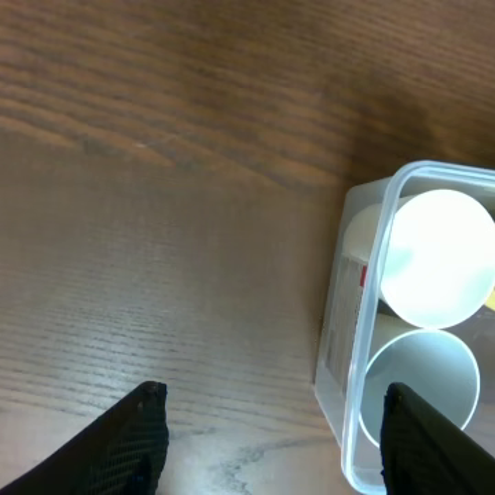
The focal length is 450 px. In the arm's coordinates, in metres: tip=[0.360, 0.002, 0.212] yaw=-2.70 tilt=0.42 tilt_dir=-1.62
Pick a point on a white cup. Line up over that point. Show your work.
White cup: pixel (421, 358)
Where the gripper would land: (200, 268)
Gap right in the picture: about 0.144 m
Gap up in the picture: about -0.056 m
Picture right, in the arm's axes = (cos(yaw), sin(yaw)) = (cos(-2.70), sin(-2.70)) = (-0.904, -0.427)
Picture up, in the arm's axes = (-sin(yaw), cos(yaw)) = (0.427, -0.904)
Move = gap right * picture right + gap up * picture up = 0.144 * (-0.904, -0.427) + (-0.056) * (0.427, -0.904) = (-0.154, -0.011) m
Target = tip + move = (0.360, 0.002) + (-0.154, -0.011) = (0.206, -0.009) m
Length of the move = sqrt((-0.154)^2 + (-0.011)^2) = 0.154 m
Lined up before moving (within 0.02 m)? 0.154 >= 0.02, so no
